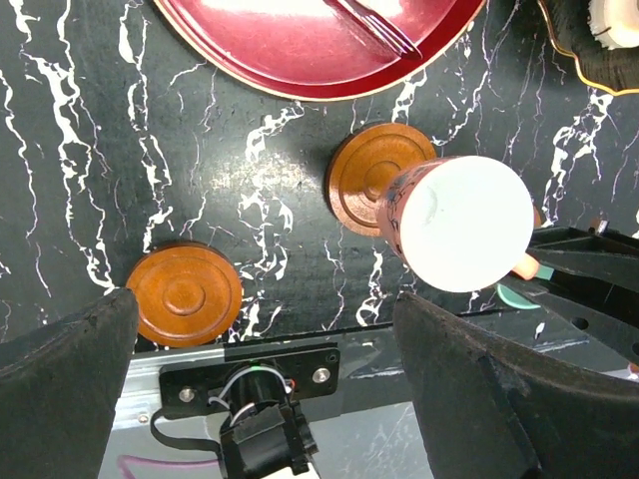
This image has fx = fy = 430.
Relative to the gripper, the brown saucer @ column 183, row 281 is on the left.
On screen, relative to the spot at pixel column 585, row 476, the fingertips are higher.
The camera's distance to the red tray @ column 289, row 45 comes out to 34cm.
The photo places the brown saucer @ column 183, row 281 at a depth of 40cm.
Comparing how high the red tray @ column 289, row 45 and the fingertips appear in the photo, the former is higher.
